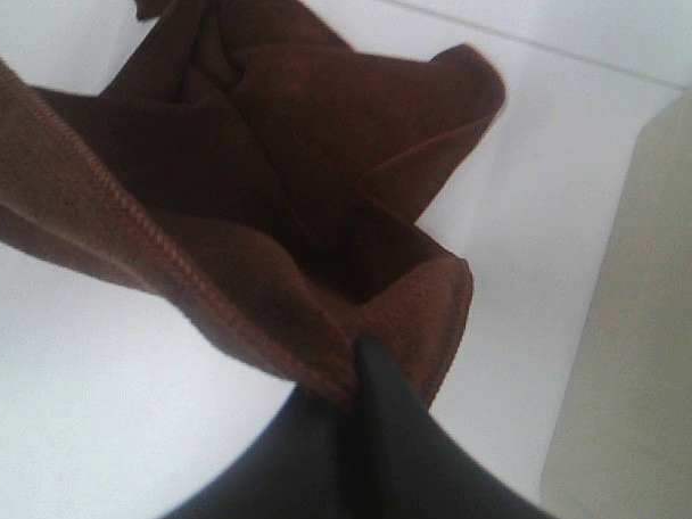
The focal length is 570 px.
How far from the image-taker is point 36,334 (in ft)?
1.300

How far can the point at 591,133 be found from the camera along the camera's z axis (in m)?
0.415

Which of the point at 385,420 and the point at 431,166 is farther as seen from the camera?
the point at 431,166

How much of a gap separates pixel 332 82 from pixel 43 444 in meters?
0.314

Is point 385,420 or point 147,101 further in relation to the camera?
point 147,101

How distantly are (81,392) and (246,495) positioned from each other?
1.222 ft

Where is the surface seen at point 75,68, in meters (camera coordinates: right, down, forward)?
(-0.197, -0.139, 0.414)

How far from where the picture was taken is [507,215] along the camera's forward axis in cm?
40.9

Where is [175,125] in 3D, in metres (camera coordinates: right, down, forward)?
(-0.116, -0.091, 0.385)

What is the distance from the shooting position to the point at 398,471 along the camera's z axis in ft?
0.238

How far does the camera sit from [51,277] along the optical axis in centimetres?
39.9

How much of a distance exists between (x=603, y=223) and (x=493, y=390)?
14.3cm

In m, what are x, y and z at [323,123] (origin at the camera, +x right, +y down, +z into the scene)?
(-0.015, -0.094, 0.390)

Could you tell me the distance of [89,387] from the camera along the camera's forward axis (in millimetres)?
394

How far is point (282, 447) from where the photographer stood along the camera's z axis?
78 mm

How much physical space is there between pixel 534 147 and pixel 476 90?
0.195ft

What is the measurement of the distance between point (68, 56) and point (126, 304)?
0.188 metres

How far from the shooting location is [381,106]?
394 mm

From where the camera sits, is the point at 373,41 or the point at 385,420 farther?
the point at 373,41

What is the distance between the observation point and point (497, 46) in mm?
420

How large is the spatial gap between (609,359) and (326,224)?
0.198m
